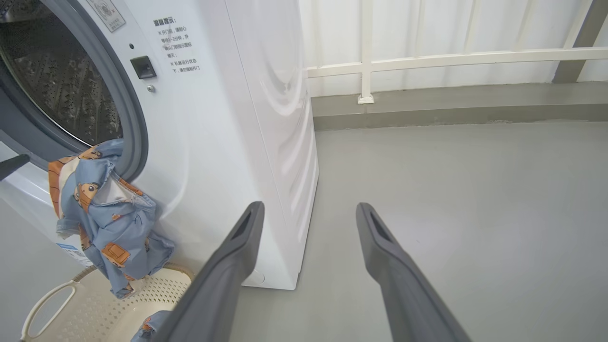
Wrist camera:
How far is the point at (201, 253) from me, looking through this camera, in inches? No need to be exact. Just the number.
15
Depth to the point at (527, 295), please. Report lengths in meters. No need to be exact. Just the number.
0.37
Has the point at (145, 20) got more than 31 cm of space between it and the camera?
No
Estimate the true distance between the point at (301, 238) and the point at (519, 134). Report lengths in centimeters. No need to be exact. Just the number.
78
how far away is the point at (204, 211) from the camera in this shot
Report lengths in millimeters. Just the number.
312
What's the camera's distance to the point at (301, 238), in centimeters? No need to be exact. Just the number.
48
